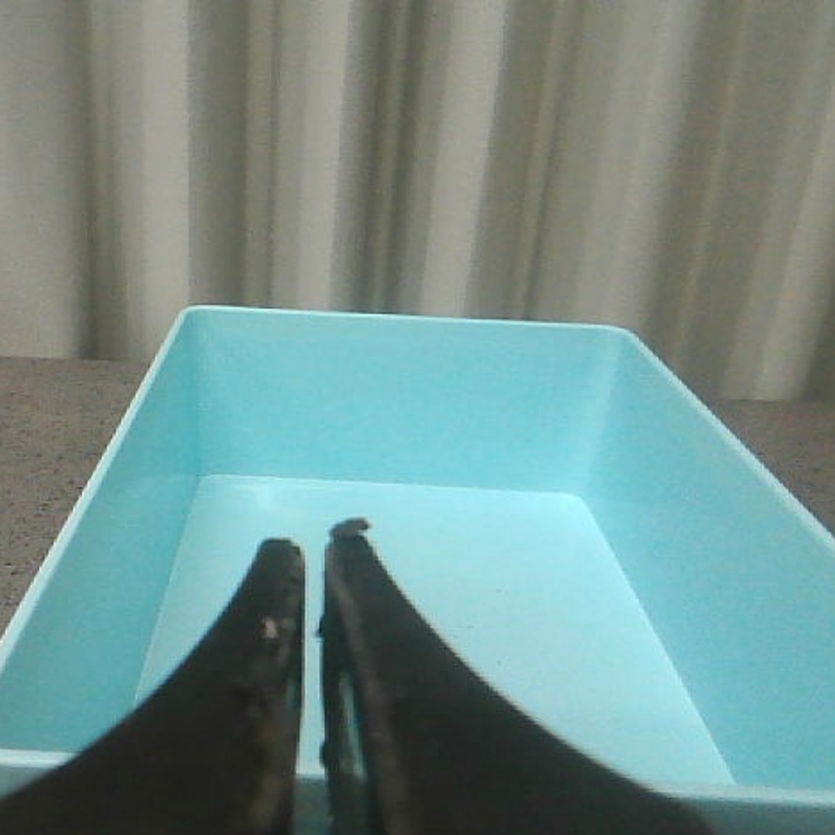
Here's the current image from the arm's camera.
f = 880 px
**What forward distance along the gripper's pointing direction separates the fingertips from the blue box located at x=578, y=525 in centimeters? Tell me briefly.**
31.5 centimetres more.

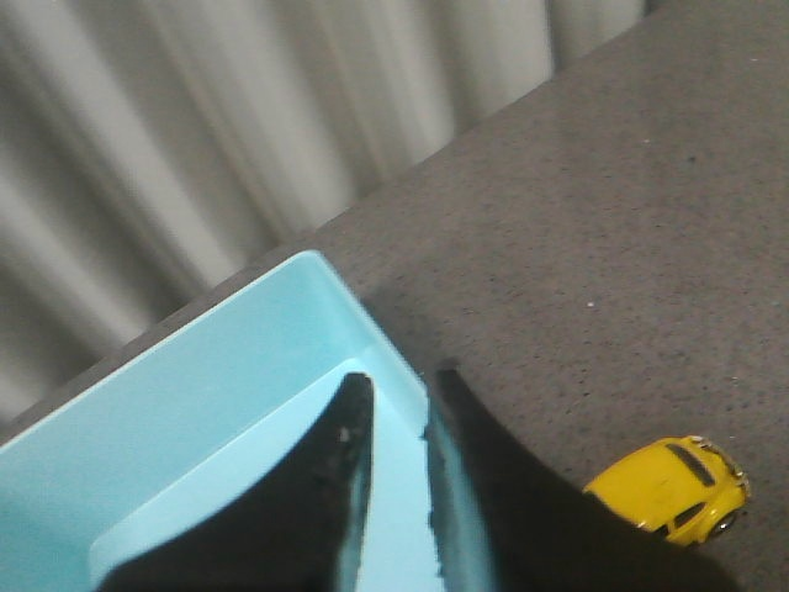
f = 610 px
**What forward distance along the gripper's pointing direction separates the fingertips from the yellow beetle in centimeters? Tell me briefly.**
12.9 centimetres more.

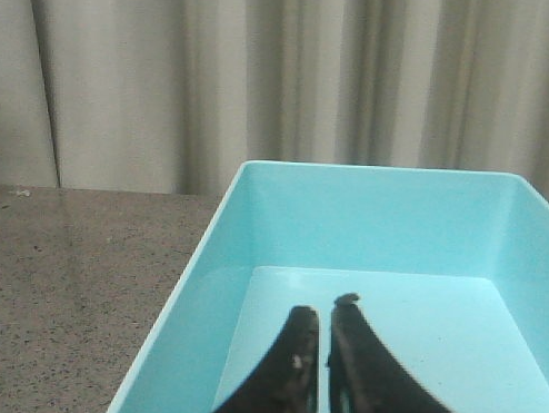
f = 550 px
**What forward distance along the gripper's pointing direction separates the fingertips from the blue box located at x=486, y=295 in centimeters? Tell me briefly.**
31.9 centimetres more.

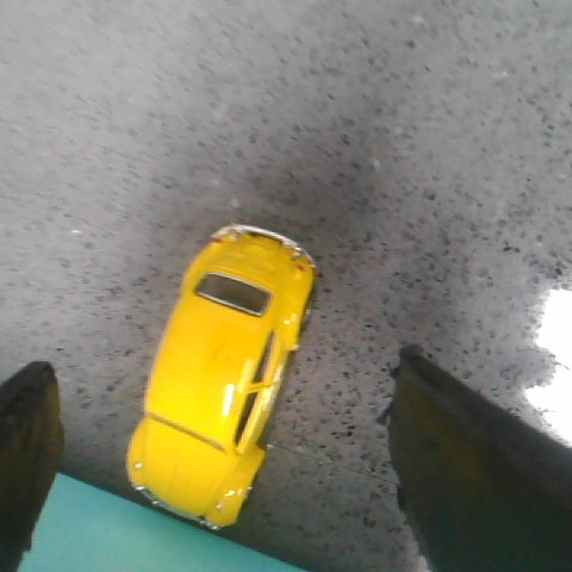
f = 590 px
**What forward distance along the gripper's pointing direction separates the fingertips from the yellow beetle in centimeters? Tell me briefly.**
6.5 centimetres more.

